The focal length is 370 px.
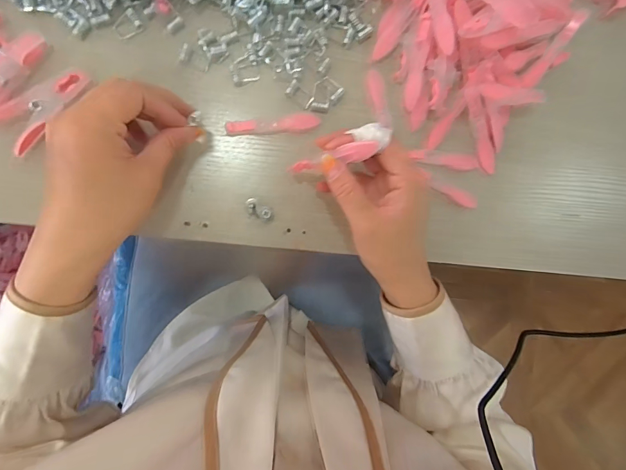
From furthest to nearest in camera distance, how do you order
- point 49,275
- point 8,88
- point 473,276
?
point 473,276, point 8,88, point 49,275

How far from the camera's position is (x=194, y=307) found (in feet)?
1.556

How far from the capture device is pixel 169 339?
0.461 m

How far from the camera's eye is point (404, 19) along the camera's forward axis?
320mm

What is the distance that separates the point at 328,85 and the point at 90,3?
0.190 metres

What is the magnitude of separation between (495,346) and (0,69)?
3.988 ft

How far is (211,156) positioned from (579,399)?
1.369m

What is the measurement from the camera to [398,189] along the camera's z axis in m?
0.259

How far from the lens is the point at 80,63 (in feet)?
0.975

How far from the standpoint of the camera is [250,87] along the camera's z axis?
0.314m

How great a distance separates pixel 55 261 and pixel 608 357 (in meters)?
1.479

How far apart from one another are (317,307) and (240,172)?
0.890 ft

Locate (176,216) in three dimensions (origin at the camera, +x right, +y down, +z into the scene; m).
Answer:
(-0.111, -0.015, 0.306)

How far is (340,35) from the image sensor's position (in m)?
0.320

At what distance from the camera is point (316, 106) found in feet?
1.034

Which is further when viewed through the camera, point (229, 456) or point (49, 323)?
point (49, 323)

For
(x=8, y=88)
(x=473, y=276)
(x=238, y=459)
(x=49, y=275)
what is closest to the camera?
(x=238, y=459)

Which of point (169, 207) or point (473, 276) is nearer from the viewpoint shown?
point (169, 207)

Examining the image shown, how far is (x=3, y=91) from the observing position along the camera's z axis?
280 mm

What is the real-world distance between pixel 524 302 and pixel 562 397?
1.085 ft

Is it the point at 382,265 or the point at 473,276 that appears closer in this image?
the point at 382,265

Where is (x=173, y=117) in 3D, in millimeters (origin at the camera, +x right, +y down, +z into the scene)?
(-98, -82, 265)

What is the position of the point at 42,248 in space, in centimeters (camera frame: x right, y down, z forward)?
(-17.4, 0.9, 24.5)
